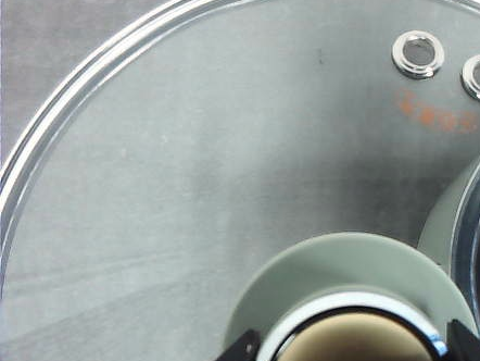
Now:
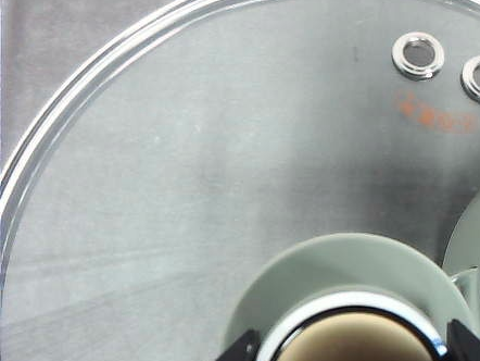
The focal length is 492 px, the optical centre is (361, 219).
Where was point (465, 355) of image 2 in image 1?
on the gripper
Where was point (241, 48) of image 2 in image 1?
[205, 56]
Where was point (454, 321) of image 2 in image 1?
on the gripper
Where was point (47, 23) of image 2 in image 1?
[8, 40]
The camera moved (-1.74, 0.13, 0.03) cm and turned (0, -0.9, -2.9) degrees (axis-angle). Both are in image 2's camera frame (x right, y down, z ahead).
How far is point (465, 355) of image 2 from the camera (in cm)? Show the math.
Match in image 1: it moves with the camera, so can't triangulate
Depth ≈ 10.7 cm
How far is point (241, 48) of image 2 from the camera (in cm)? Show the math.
Match in image 1: (205, 56)
Lens distortion: small
With the camera's turn undone = (205, 56) rotated by (0, 0.9, 2.9) degrees = (222, 49)
Shift in x = 222 − 241 = -19 px
Pixels from centre = 222 − 361 = -139 px
Depth = (focal length × move right − pixels from centre × move ahead) ÷ shift = (492 × (-1.74) − (-139) × 0.03) ÷ (-19) = (-856.08 − (-4.17)) ÷ (-19) = -851.91 ÷ (-19) = 44.8 cm
